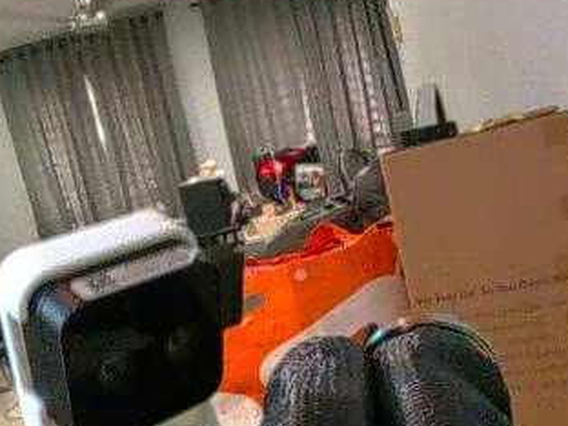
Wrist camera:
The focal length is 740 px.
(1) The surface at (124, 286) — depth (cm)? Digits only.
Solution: 15.6
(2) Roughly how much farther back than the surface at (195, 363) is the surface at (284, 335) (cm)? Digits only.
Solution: 56.7
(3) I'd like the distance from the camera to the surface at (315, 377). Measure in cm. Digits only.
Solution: 7.8
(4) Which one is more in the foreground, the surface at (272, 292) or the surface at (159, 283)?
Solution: surface at (159, 283)
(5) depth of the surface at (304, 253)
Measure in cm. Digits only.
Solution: 78.2
